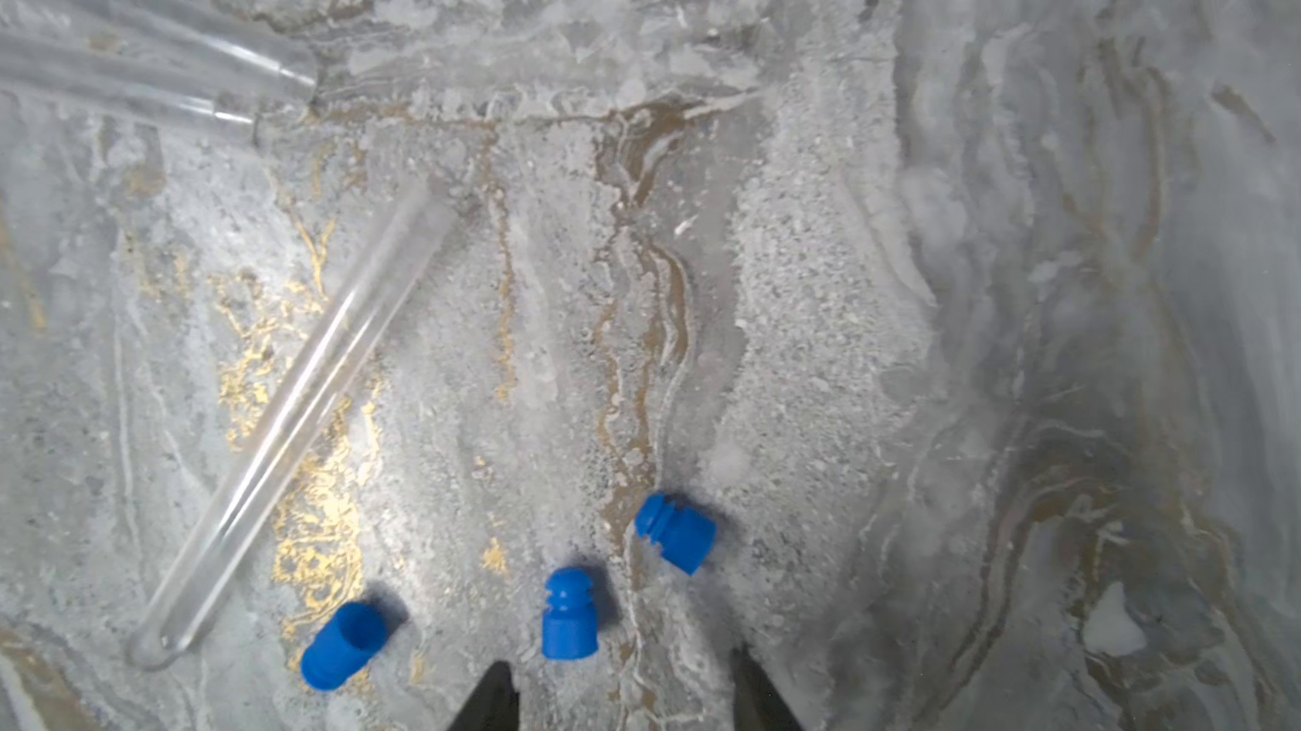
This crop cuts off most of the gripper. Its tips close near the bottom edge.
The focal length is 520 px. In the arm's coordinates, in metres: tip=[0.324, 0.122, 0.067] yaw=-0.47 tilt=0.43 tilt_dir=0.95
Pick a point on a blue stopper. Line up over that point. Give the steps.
Blue stopper: pixel (569, 614)
Going straight down, the gripper lands at: (620, 574)
Gap right in the picture: about -0.014 m
Gap up in the picture: about -0.005 m
Picture right, in the arm's axes = (cos(yaw), sin(yaw)) = (cos(-0.47), sin(-0.47)) = (0.892, -0.453)
Picture up, in the arm's axes = (-sin(yaw), cos(yaw)) = (0.453, 0.892)
Move = gap right * picture right + gap up * picture up = -0.014 * (0.892, -0.453) + (-0.005) * (0.453, 0.892) = (-0.015, 0.002) m
New position = tip + move = (0.324, 0.122) + (-0.015, 0.002) = (0.309, 0.124) m
Distance to move = sqrt((-0.015)^2 + 0.002^2) = 0.015 m
Lined up before moving (within 0.02 m)? 0.015 < 0.02, so yes
